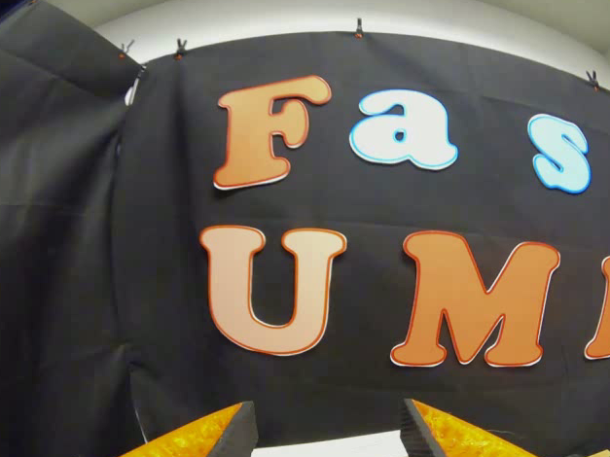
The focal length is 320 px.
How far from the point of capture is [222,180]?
70.6cm

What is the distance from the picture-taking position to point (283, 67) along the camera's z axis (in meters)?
0.738

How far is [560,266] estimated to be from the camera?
521 millimetres

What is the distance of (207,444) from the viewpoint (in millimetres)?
87

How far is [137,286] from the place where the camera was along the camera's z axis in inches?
28.10

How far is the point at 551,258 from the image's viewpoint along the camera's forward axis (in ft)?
1.728

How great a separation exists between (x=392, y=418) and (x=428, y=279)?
1.189 feet

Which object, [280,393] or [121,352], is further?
[121,352]

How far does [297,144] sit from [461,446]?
0.687 m

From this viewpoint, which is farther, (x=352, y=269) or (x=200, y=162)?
(x=200, y=162)

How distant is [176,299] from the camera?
697 millimetres

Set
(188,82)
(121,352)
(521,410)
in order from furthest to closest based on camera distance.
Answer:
(188,82), (121,352), (521,410)

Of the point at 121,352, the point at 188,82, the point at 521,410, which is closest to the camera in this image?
the point at 521,410

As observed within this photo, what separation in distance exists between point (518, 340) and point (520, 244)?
0.783 ft

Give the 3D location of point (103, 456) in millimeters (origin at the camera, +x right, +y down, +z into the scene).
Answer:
(-551, 621, 460)

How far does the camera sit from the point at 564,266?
1.702 feet

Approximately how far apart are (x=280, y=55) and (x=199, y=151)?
378 millimetres

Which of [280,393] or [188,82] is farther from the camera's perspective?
[188,82]

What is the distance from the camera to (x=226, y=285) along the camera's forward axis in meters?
0.670

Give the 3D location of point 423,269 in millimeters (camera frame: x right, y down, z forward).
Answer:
(234, 88, 577)

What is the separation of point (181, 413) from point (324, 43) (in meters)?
1.229

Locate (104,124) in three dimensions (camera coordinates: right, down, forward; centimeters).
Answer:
(-56.3, -35.8, 70.5)

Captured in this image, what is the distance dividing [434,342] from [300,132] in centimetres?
59.6
